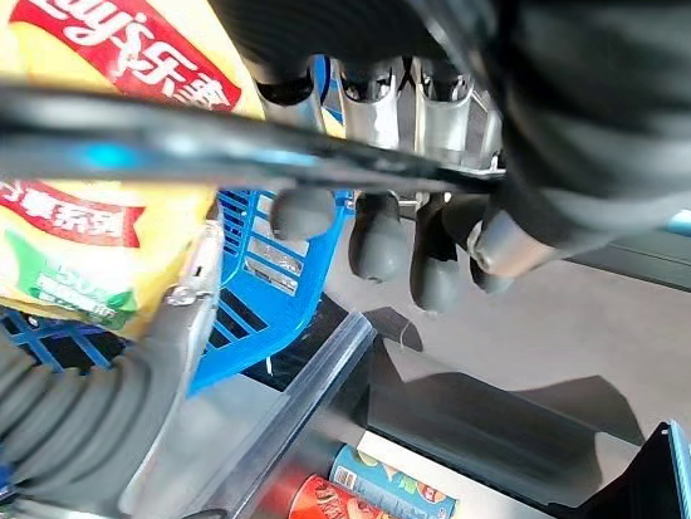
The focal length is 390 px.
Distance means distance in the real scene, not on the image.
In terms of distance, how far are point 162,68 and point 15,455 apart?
0.183 meters

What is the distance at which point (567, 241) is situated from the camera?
0.075 metres

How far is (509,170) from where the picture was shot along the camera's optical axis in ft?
0.244

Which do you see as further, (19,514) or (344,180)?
(19,514)

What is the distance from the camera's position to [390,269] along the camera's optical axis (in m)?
0.134

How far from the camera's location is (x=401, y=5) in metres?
0.062

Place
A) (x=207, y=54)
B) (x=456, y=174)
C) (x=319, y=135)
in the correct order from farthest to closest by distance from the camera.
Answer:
(x=207, y=54) > (x=456, y=174) > (x=319, y=135)

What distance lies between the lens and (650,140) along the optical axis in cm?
5.0

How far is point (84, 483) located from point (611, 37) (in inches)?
9.04

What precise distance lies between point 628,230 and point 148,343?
0.202 metres

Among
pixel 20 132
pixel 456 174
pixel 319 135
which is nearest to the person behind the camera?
pixel 20 132

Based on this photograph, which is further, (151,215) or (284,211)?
(151,215)

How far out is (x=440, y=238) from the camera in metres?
0.130

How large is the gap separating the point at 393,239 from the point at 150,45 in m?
0.154

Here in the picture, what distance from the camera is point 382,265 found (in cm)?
13.3

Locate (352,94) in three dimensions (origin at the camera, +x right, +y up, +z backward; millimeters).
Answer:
(2, 52, -126)

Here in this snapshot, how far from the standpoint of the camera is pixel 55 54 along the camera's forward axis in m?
0.180

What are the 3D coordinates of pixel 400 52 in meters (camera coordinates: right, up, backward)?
(0.010, 0.039, -0.076)

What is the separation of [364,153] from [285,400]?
403mm

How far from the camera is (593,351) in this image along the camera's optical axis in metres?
0.637

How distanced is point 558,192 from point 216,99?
0.192 m

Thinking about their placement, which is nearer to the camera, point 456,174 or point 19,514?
point 456,174

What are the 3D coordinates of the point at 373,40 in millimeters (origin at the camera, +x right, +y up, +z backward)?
(5, 39, -72)
